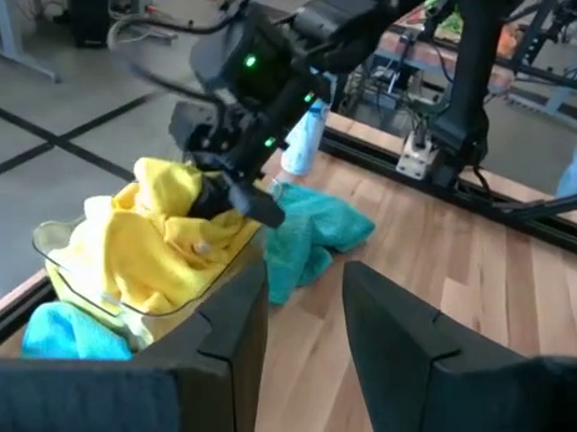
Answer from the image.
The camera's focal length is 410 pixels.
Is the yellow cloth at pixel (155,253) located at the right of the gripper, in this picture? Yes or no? no
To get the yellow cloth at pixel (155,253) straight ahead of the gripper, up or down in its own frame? In the gripper's own frame, the vertical direction toward the yellow cloth at pixel (155,253) is down.
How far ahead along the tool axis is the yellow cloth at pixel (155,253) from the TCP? The yellow cloth at pixel (155,253) is 245 mm ahead.
